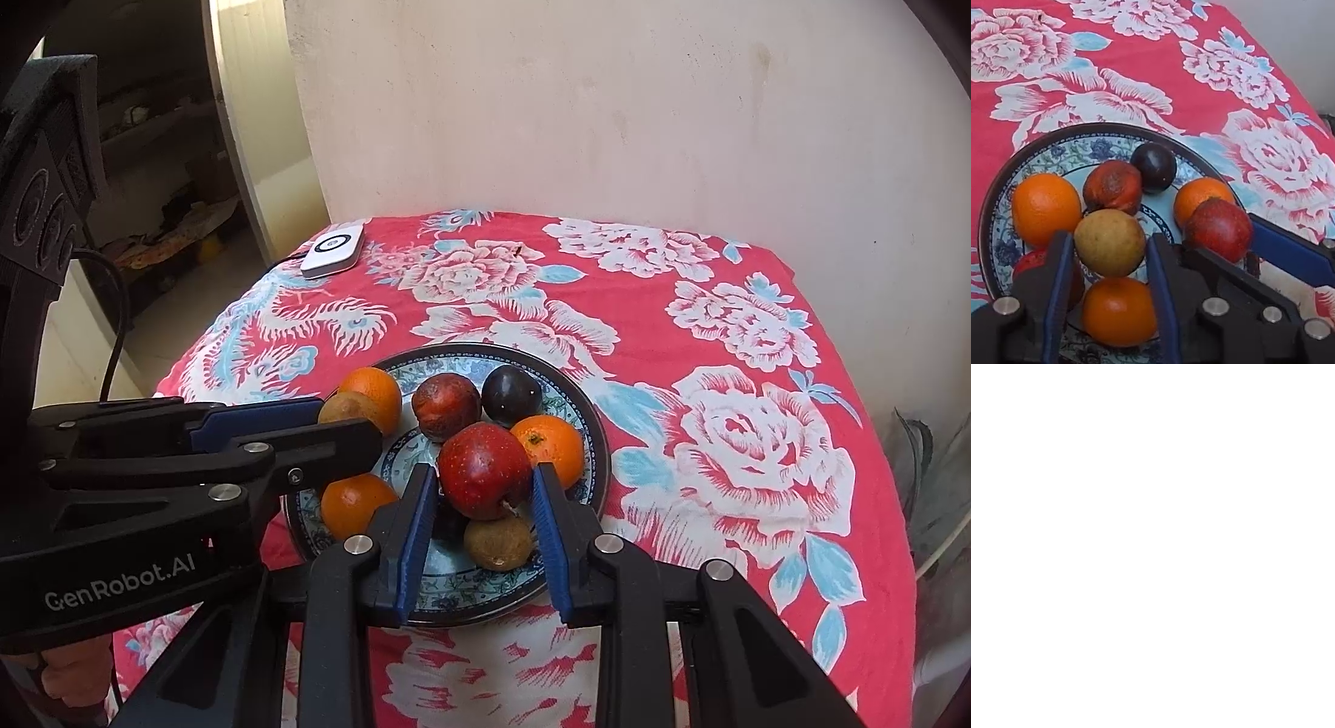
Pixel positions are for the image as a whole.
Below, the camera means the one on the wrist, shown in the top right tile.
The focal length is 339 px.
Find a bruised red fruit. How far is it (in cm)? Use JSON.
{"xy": [1112, 187], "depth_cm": 16.1}
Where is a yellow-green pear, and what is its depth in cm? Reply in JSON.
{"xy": [1109, 241], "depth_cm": 11.4}
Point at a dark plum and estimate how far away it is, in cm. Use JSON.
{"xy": [1153, 165], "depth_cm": 18.4}
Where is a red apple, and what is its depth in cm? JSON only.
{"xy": [1219, 226], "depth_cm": 14.0}
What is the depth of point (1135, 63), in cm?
28.8
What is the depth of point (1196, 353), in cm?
6.7
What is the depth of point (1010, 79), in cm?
23.9
